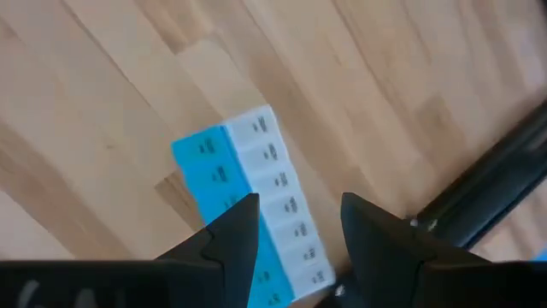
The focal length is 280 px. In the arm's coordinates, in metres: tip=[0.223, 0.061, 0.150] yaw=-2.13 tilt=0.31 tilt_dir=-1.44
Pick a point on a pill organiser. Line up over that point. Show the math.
Pill organiser: at (232, 158)
Where the gripper would land: (249, 151)
Offset right in the image ≈ -0.014 m
Offset up in the image ≈ -0.005 m
Image right, in the arm's axes = (cos(yaw), sin(yaw)) = (cos(-2.13), sin(-2.13)) = (-0.531, -0.848)
Image up, in the arm's axes = (-sin(yaw), cos(yaw)) = (0.848, -0.531)
Move = offset right × image right + offset up × image up = -0.014 × (-0.531, -0.848) + (-0.005) × (0.848, -0.531) = (0.003, 0.015) m
Goal = tip + move = (0.223, 0.061) + (0.003, 0.015) = (0.226, 0.076) m
Distance to move = √(0.003² + 0.015²) = 0.015 m
Already lined up (within 0.02 m)? 0.015 < 0.02, so yes
